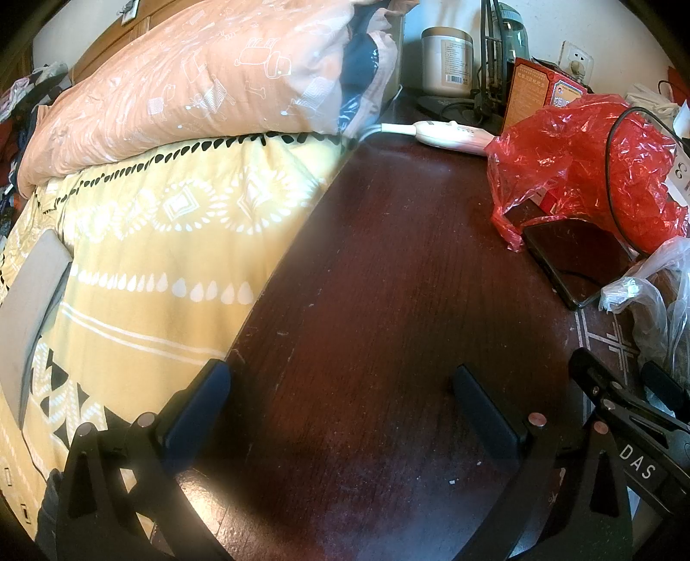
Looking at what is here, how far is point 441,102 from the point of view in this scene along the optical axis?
364 mm

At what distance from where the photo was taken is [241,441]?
75mm

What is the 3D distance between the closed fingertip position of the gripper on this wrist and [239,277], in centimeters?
13.1

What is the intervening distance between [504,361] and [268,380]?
0.095 meters

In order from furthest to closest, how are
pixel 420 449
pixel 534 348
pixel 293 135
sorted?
pixel 293 135, pixel 534 348, pixel 420 449

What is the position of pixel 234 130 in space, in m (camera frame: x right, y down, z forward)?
(-0.126, -0.183, 0.247)

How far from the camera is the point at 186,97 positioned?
20.1 centimetres

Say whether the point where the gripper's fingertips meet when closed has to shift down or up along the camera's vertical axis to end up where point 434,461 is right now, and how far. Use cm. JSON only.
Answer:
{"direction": "down", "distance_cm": 2.3}

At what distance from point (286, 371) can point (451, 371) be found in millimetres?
62

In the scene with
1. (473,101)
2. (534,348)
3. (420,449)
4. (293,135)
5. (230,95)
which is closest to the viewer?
(420,449)

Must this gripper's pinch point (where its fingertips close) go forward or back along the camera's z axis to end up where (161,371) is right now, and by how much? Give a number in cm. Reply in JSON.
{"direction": "forward", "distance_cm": 5.1}

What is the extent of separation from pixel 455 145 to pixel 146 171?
426 millimetres

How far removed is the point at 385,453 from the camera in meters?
0.075

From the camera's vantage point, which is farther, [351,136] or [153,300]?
[351,136]

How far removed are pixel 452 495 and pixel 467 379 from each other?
42mm

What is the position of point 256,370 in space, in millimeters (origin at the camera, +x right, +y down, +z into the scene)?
(-31, 29, 89)

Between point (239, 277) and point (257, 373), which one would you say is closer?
point (257, 373)

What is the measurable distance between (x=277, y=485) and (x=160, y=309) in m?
0.215

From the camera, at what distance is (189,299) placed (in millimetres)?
212

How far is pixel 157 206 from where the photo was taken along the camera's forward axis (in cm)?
26.0

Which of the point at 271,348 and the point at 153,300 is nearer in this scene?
the point at 271,348

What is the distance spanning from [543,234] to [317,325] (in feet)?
0.513

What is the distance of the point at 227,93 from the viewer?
0.640ft

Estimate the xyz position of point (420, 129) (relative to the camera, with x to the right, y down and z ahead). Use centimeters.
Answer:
(8.7, -18.5, 25.9)

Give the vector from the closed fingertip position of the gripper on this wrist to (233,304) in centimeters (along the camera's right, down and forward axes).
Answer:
(-9.1, -2.3, 7.6)

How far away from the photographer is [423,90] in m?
0.425

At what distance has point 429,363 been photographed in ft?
0.312
